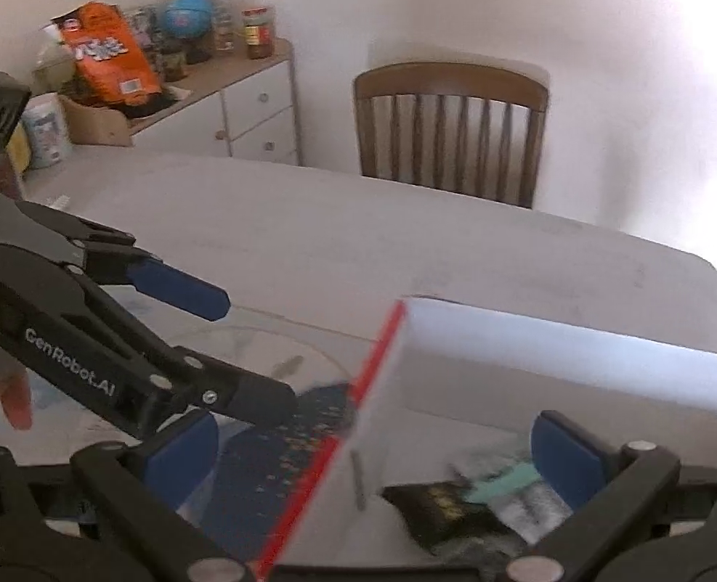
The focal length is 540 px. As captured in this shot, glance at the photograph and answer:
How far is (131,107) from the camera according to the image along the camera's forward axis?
96.5cm

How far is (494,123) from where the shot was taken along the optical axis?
1.222 metres

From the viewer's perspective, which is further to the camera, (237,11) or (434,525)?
(237,11)

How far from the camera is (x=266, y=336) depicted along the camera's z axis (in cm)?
49.5

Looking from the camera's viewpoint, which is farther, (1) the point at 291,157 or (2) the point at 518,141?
(1) the point at 291,157

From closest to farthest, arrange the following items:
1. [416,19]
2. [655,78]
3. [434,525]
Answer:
1. [434,525]
2. [655,78]
3. [416,19]

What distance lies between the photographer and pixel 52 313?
5.53 inches

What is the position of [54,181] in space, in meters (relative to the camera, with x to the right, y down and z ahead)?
(-0.543, -0.193, 0.841)

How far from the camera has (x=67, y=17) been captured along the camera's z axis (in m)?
0.824

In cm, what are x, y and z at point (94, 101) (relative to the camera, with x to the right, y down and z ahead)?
(-55.1, -39.1, 98.0)

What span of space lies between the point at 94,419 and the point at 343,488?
0.253 metres

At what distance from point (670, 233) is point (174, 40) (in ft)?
4.599

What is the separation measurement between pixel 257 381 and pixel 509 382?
0.726 ft

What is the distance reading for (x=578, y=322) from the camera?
0.487m

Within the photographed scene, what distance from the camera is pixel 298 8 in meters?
1.292

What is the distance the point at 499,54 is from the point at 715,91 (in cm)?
52.1

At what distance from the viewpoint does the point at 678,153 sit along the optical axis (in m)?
1.086

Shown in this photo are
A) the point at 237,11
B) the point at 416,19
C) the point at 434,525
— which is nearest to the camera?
the point at 434,525

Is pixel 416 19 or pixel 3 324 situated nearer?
pixel 3 324

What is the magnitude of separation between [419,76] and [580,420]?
1011mm

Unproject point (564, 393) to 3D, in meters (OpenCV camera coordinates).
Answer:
(0.142, 0.071, 0.349)

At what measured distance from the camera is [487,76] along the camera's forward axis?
1136 mm

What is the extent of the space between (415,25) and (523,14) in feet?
0.884
